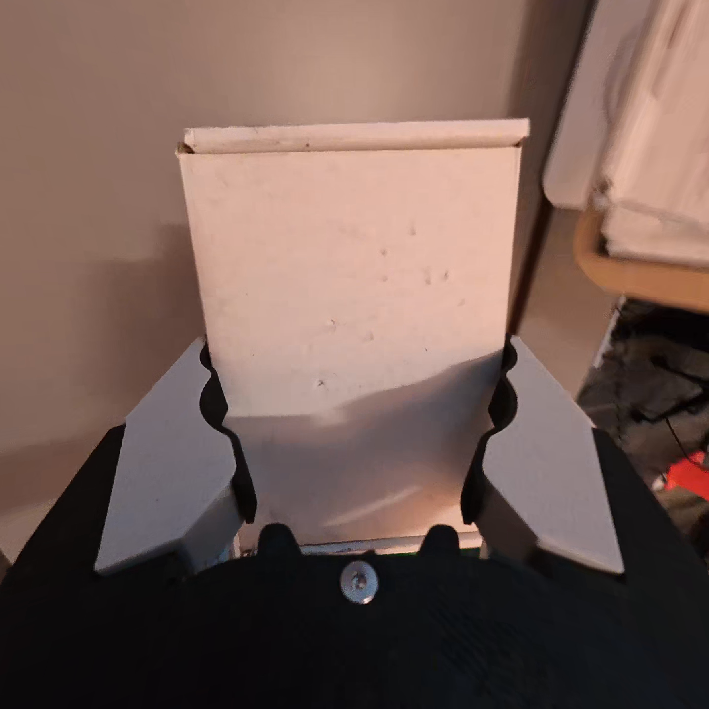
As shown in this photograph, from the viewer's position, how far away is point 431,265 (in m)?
0.105

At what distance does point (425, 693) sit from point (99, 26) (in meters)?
0.337

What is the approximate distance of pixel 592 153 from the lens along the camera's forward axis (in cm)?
33.2

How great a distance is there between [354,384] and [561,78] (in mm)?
369

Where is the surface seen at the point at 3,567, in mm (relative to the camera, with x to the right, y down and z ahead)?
(-1269, 772, 1183)

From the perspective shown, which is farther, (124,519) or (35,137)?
(35,137)

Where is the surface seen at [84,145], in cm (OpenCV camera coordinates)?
(-18.4, -14.2, 22.4)

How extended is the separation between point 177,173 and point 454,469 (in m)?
0.277

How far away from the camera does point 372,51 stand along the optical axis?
247mm

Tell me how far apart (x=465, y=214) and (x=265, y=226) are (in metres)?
0.062

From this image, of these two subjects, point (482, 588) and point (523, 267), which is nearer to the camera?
point (482, 588)

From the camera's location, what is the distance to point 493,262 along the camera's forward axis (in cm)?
10.6

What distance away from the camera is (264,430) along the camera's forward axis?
0.123 metres

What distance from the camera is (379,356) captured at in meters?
0.115

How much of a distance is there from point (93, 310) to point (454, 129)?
0.989 ft

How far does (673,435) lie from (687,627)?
3155 mm

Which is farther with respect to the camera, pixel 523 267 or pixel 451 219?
pixel 523 267

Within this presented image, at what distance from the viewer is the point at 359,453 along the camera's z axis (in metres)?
0.128

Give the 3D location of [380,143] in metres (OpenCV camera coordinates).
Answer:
(0.007, -0.060, 0.093)

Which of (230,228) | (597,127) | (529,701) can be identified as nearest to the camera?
(529,701)

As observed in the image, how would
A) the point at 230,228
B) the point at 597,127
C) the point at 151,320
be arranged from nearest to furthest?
the point at 230,228, the point at 151,320, the point at 597,127

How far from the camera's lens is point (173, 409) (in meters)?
0.087

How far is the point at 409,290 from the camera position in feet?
0.352
